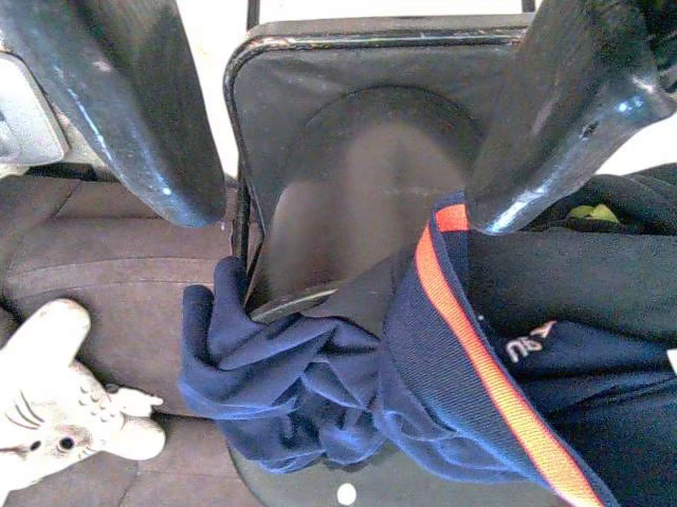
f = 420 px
<question>how far away is the point at (111,336) from the camera in this shot
Use mm.</question>
<answer>around 722 millimetres</answer>
<question>How far is the point at (442,26) away from the point at (165,487) in mm?</question>
<answer>around 1029 millimetres</answer>
<question>What depth would a depth sensor at the camera report for the point at (344,133) in mm?</question>
<answer>around 403 millimetres</answer>
<question>Length of the straight line joining the point at (344,133) and the point at (600,78) in mm?</question>
<answer>around 358 millimetres</answer>
<question>Which one is deeper in the image, the point at (114,433) or the point at (442,26)?</question>
<answer>the point at (114,433)</answer>
<question>Tell me which of the point at (122,263) and the point at (165,487) sits nearer to the lens.</question>
<answer>the point at (122,263)</answer>
